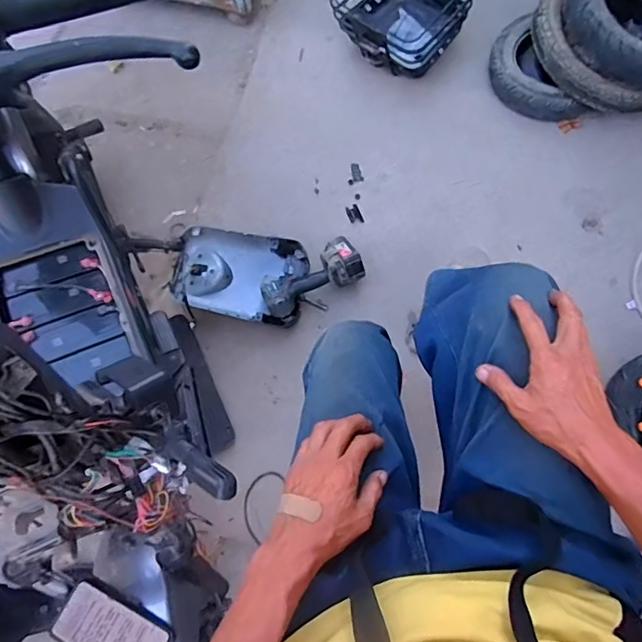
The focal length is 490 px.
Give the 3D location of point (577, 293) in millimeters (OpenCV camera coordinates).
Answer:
(602, -63, 1101)

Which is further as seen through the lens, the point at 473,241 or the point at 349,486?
the point at 473,241

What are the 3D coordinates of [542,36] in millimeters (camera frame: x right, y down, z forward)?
(534, -687, 1147)

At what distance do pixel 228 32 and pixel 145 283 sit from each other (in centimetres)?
76.9

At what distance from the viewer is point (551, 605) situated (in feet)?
1.39

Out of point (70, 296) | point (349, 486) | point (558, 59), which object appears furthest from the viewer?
point (558, 59)

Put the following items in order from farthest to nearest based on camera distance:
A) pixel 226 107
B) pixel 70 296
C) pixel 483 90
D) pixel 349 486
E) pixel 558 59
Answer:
pixel 226 107 > pixel 483 90 > pixel 558 59 > pixel 70 296 > pixel 349 486

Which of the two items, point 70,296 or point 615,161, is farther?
point 615,161

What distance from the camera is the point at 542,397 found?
456 millimetres

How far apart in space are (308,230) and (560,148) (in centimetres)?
67.9

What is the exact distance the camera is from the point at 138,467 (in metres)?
0.60

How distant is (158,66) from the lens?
1.44m

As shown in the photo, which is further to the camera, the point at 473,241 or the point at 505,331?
the point at 473,241

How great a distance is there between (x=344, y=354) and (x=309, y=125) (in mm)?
903

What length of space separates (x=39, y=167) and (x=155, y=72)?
1.784 feet

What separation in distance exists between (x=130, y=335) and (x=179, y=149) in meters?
0.66

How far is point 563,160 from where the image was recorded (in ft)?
3.94

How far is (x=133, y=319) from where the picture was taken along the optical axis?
3.142 feet

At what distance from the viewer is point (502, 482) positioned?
488mm

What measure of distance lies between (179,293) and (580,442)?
0.91 m

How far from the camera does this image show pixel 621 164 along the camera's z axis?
118.0 centimetres

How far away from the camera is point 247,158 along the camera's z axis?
1.34 metres

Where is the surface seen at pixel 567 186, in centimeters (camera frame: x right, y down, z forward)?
(61.9, -33.7, 118.1)
